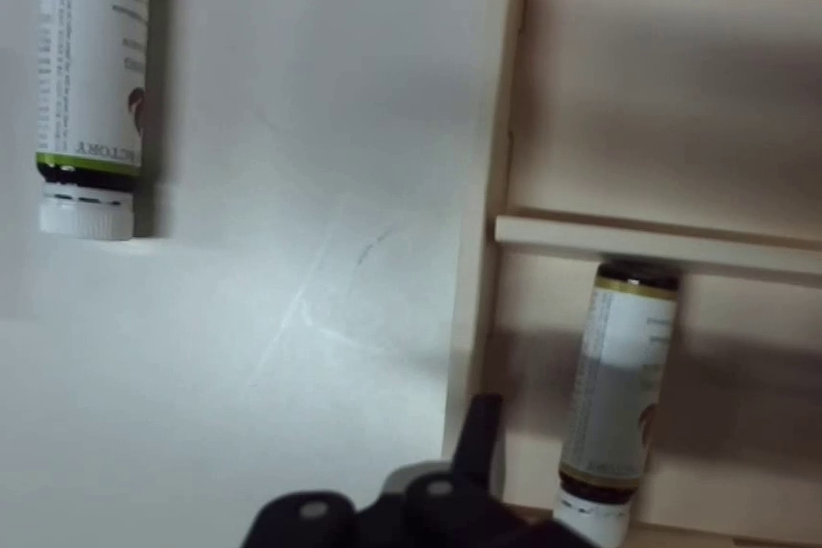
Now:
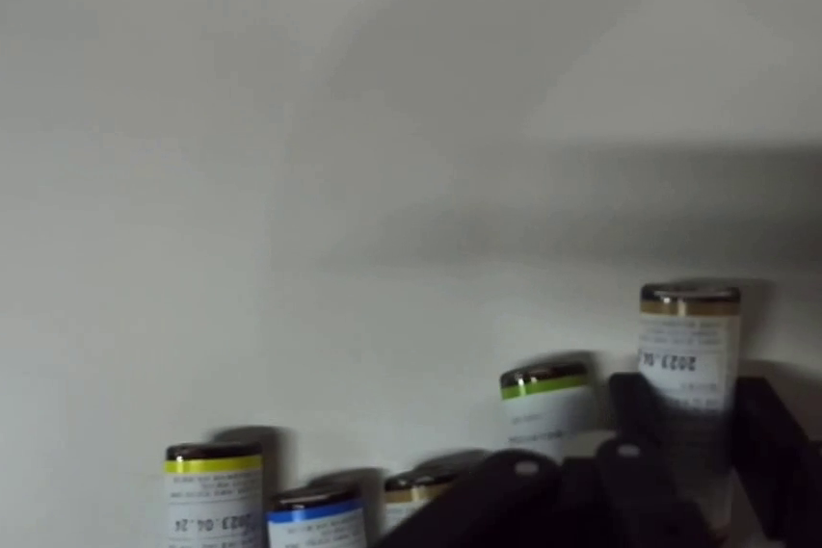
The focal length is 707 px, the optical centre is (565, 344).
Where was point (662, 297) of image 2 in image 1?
moved
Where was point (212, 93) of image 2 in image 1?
out of view
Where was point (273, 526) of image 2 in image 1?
out of view
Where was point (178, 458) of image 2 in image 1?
out of view
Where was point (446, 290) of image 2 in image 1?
out of view
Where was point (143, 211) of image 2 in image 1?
out of view
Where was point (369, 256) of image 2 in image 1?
out of view
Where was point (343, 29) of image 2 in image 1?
out of view
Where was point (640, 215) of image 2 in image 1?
out of view
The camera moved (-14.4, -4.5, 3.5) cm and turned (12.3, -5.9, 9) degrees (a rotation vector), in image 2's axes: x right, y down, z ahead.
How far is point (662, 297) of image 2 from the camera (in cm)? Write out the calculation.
Same point in image 1: it moved, so can't triangulate
Estimated depth ≈ 16.0 cm
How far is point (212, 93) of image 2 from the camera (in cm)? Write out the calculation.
Same point in image 1: out of view, so can't triangulate
Estimated depth ≈ 21.3 cm
